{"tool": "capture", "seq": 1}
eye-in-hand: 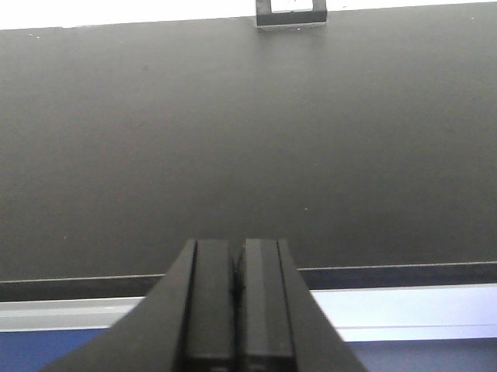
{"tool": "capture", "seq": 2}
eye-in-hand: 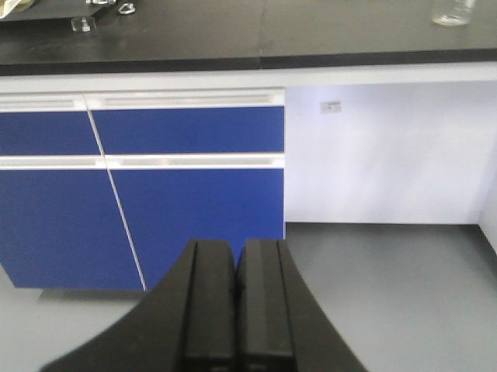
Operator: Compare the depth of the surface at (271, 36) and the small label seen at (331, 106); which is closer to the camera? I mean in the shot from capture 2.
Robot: The surface at (271, 36).
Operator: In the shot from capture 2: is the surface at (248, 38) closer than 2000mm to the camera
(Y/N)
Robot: Y.
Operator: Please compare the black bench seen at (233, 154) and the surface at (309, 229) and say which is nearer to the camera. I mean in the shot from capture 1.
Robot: The surface at (309, 229).
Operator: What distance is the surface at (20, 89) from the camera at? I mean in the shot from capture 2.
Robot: 751mm.
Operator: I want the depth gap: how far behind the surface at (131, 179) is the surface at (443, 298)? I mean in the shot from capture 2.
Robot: 276mm.
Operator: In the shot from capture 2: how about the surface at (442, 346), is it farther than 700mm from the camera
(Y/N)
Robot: Y.
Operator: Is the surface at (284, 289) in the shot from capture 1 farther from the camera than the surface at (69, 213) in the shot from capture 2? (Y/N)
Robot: N.
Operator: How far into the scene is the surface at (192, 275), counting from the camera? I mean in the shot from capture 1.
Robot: 94mm.
